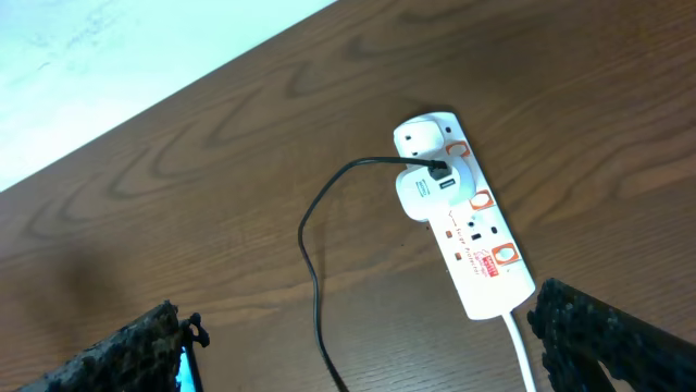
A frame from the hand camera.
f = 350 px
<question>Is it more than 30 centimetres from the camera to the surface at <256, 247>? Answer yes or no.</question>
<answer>yes</answer>
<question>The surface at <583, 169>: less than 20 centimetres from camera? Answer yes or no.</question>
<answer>no</answer>
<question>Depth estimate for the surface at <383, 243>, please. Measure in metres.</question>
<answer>I'd say 0.391 metres.</answer>
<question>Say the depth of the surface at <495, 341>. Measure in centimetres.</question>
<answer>33.6 centimetres, roughly.</answer>
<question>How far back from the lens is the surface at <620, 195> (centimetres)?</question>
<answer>Somewhere near 32.6 centimetres.</answer>
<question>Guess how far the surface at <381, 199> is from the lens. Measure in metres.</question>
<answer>Depth: 0.400 metres.</answer>
